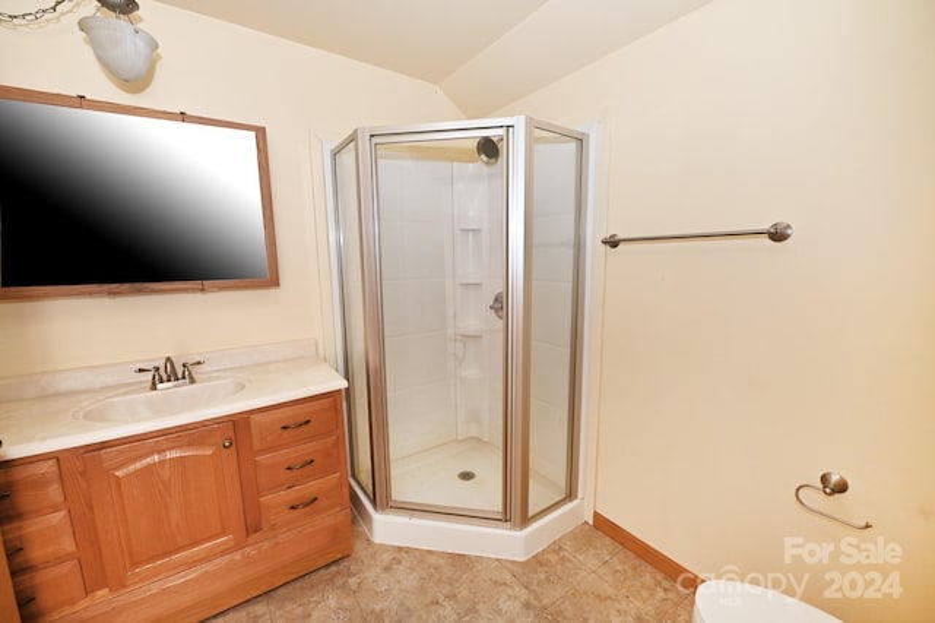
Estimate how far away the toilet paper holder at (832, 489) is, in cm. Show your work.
Edges: (793, 493), (873, 525)
Actual span ≈ 24.7 cm
Apparent span = √((873 − 793)² + (525 − 493)²) = 86 px
Focal length ≈ 380 px
Depth = focal length × actual span / apparent span = 380 × 24.7 / 86 = 109.1 cm
